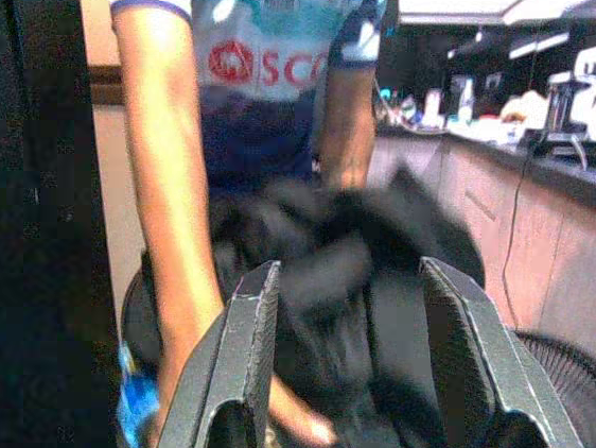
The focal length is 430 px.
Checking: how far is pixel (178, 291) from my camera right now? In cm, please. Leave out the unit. 33.3
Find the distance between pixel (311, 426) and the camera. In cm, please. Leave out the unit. 30.5
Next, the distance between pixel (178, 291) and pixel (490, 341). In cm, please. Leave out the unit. 28.8
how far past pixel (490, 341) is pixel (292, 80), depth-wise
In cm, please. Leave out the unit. 53.9
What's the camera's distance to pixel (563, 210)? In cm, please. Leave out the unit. 89.5
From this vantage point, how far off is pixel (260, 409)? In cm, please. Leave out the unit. 7.7
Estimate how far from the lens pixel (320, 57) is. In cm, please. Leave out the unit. 61.5
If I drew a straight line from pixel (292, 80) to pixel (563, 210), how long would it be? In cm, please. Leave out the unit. 64.6
